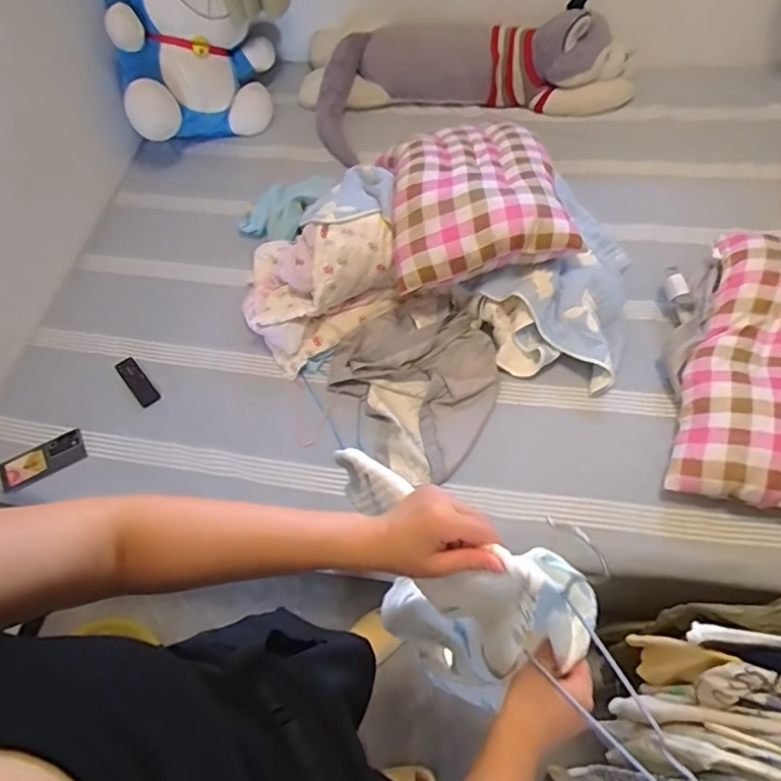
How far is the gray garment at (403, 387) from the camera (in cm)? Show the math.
Opposite edges: (360, 325), (458, 468)
Actual size ~ 36.1 cm
Size in the image = sqrt((458 - 360)**2 + (468 - 325)**2) = 173 px
Focal length ~ 580 px
Depth = focal length * actual size / size in the image = 580 * 36.1 / 173 = 121.0 cm
